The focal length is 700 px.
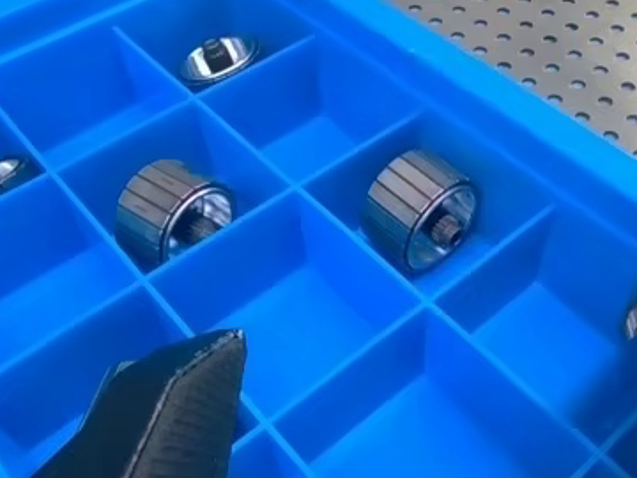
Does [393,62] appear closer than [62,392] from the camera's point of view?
No

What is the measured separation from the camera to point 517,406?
0.167 metres

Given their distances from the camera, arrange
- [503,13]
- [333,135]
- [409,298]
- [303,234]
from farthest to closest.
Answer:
[503,13], [333,135], [303,234], [409,298]

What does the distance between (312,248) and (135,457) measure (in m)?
0.157

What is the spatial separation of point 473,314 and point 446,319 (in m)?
0.027

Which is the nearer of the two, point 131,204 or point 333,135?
point 131,204

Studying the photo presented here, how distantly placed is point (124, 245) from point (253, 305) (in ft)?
0.151

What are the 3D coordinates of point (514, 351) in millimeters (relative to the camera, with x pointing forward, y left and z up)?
(202, -59, -34)

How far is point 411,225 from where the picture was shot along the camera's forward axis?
208mm

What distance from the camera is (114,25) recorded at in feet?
0.879

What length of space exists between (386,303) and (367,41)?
9.2 centimetres

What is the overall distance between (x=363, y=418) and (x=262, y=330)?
44mm

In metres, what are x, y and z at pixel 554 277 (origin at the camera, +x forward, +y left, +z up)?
(0.208, -0.073, -0.012)

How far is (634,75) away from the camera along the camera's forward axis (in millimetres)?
300

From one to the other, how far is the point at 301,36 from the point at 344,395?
142mm

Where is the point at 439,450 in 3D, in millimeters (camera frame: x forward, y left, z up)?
(186, -33, -58)

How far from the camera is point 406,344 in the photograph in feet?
0.606

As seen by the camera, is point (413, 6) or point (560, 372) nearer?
point (560, 372)

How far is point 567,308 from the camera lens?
20.9cm

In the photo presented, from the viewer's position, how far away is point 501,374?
6.52 inches

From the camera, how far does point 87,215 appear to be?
8.53 inches

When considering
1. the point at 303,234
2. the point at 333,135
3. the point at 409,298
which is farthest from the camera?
the point at 333,135

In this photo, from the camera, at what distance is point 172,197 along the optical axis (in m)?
0.223
